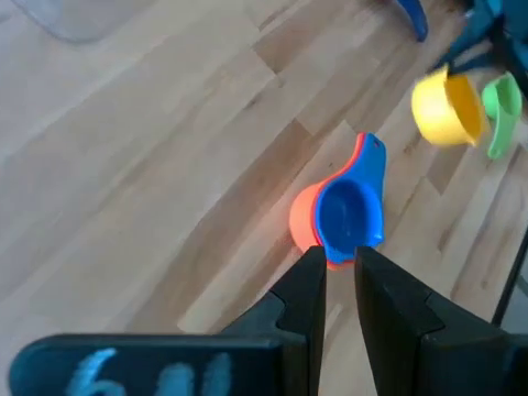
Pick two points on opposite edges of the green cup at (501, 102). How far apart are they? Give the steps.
True size ≈ 11.5 cm
Opposite edges: (499, 77), (507, 149)
Size in the image = √((507 - 499)² + (149 - 77)²) = 72 px
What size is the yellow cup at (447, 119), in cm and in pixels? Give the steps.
True size ≈ 6.0 cm
Opposite edges: (447, 76), (447, 145)
Size in the image = 145 - 76 = 69 px
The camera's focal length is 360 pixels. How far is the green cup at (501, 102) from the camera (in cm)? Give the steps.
Depth = focal length × true size / size in the image = 360 × 11.5 / 72 = 57.5 cm
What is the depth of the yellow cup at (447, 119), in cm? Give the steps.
Depth = focal length × true size / size in the image = 360 × 6.0 / 69 = 31.3 cm
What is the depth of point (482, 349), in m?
0.04
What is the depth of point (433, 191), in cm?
48.6
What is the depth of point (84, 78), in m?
0.29
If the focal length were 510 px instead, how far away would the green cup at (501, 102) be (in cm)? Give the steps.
Depth = focal length × true size / size in the image = 510 × 11.5 / 72 = 81.5 cm
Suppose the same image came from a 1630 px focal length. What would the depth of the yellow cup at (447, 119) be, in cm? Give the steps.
Depth = focal length × true size / size in the image = 1630 × 6.0 / 69 = 141.7 cm
